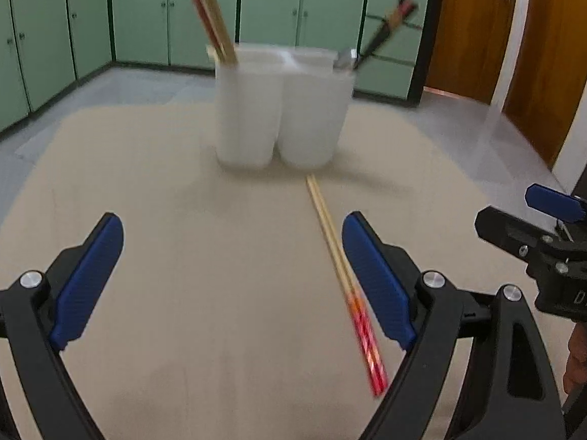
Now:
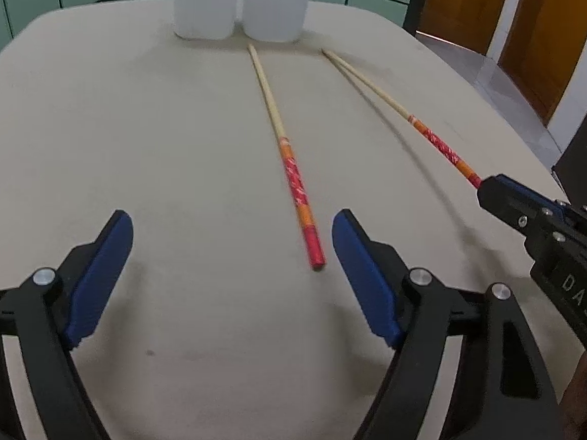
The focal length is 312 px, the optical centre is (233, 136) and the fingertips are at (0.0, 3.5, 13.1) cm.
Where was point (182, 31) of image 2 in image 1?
[225, 159]
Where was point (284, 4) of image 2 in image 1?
[321, 134]
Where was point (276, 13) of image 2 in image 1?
[312, 142]
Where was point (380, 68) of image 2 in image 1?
[405, 187]
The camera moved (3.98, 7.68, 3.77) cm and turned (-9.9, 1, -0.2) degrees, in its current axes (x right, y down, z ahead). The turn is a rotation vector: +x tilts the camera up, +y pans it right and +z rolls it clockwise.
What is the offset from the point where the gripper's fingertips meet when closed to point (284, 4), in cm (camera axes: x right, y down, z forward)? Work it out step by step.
Match in image 1: (321, 134)
Lens distortion: too large to triangulate
Estimated depth ≈ 30.0 cm
Right of the camera ≈ 5.3 cm
Down from the camera ≈ -13.6 cm
Offset = (right, down, depth) - fingertips = (5.3, -13.6, 30.0) - (0.0, 3.5, 13.1) = (5.3, -17.1, 16.9) cm
Is that point where the fingertips would close? no
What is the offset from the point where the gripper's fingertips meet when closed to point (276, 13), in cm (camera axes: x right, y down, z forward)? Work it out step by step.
Match in image 1: (312, 142)
Lens distortion: too large to triangulate
Estimated depth ≈ 30.7 cm
Right of the camera ≈ 4.5 cm
Down from the camera ≈ -12.8 cm
Offset = (right, down, depth) - fingertips = (4.5, -12.8, 30.7) - (0.0, 3.5, 13.1) = (4.5, -16.3, 17.6) cm
Is that point where the fingertips would close? no
